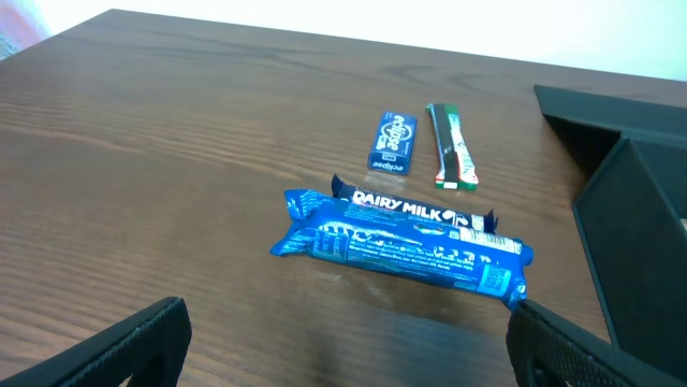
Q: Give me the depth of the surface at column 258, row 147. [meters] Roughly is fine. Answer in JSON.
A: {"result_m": 0.37}
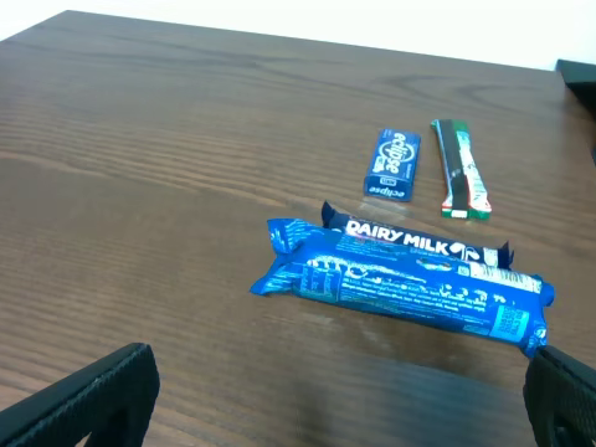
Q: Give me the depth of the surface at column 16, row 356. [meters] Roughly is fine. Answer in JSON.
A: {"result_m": 0.25}
